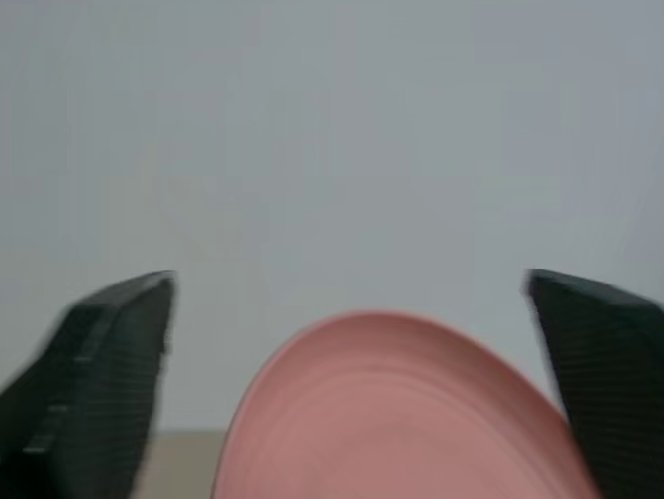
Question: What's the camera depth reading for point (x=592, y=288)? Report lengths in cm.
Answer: 9.0 centimetres

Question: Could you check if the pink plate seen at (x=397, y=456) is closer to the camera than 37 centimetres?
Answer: yes

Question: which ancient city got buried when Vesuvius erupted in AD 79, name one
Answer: Pompeii

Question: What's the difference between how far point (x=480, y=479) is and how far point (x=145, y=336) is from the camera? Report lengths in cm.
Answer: 14.8 centimetres

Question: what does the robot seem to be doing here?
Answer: It seems to be handling a pink plate with the gripper.

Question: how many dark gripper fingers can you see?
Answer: There are two dark gripper fingers in view.

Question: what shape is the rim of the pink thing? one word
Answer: Round

